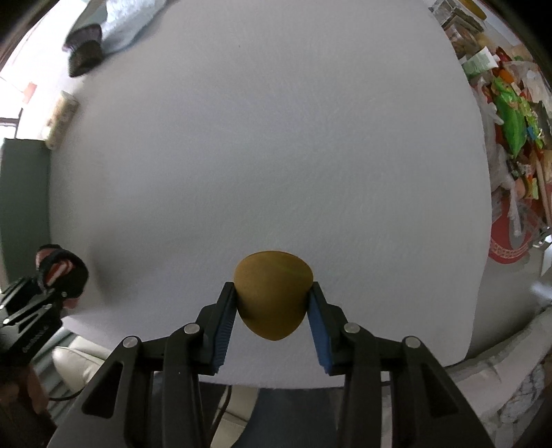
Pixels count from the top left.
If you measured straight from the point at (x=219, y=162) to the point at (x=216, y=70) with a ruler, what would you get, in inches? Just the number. 3.2
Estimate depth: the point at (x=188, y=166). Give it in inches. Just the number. 5.7
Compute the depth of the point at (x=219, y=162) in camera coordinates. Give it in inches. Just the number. 5.6
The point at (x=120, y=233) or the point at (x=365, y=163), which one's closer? point at (x=365, y=163)
